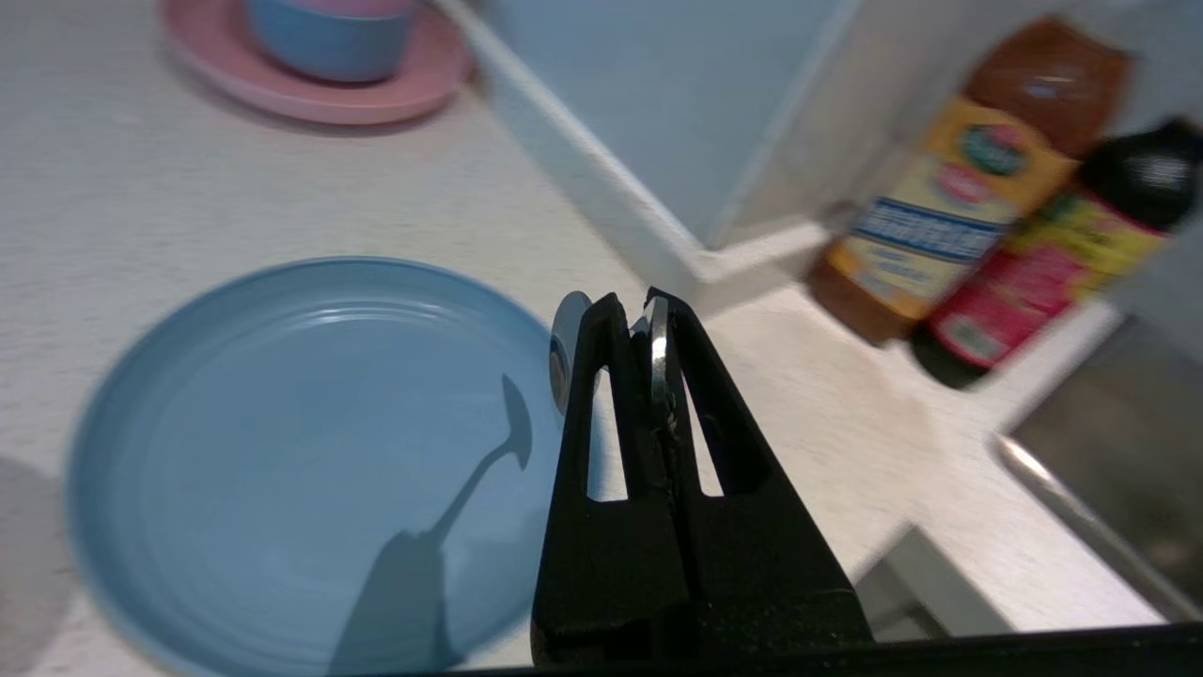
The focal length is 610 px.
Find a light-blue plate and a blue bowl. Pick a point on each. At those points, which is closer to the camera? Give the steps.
Light-blue plate: pixel (281, 451), depth ≈ 26.0 cm
Blue bowl: pixel (329, 39), depth ≈ 40.8 cm
Comparison: 26.0 < 40.8
Answer: light-blue plate
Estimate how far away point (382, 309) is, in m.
0.319
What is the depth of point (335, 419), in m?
0.277
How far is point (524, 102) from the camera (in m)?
0.461
